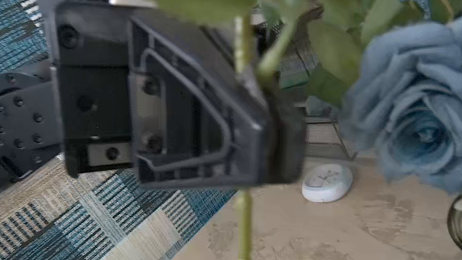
In reality, the white clock is 105 millimetres wide.
In camera coordinates, the white clock has a depth of 690 millimetres.
